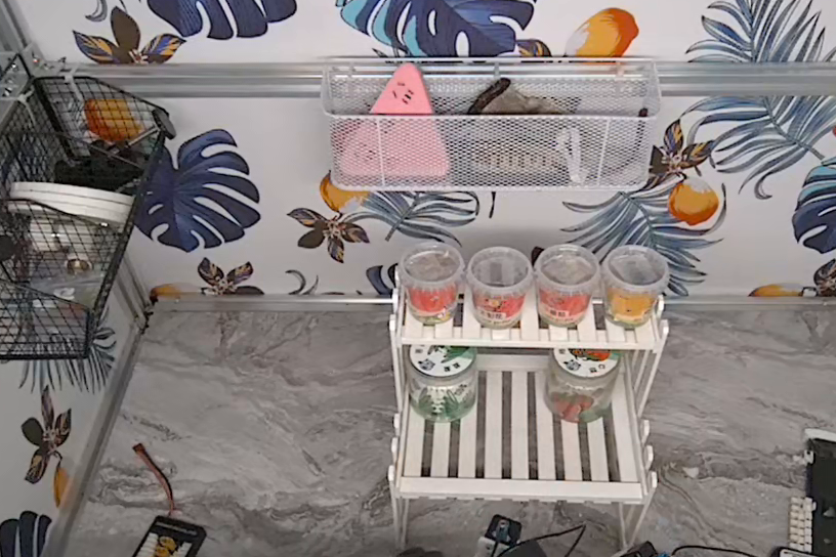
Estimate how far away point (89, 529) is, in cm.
98.6
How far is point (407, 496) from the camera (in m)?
0.866
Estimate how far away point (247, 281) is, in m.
1.258
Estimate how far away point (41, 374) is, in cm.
101.1
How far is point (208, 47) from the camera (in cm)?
94.2
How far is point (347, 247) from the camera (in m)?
1.206
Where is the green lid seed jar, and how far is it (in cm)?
(443, 377), 87.2 cm
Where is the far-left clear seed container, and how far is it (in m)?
(430, 275), 0.795 m
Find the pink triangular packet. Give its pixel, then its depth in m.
(400, 140), 0.887 m
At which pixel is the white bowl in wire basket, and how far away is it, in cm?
(32, 205), 79.7 cm
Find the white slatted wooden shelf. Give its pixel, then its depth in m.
(510, 447), 0.913 m
